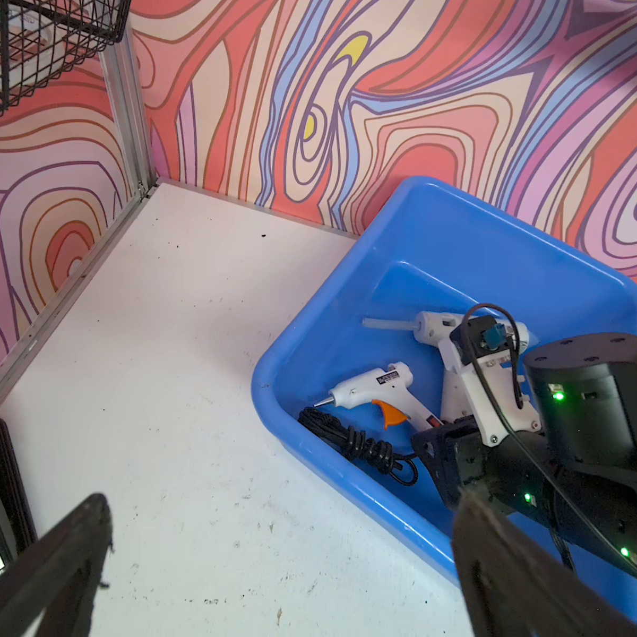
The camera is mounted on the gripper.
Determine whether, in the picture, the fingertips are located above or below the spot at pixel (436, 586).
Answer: above
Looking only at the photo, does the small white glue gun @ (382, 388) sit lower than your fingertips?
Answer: nope
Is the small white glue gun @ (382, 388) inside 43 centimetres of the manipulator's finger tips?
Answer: yep
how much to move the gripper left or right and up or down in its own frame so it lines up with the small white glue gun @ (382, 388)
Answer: 11.6 centimetres right, 16.7 centimetres down
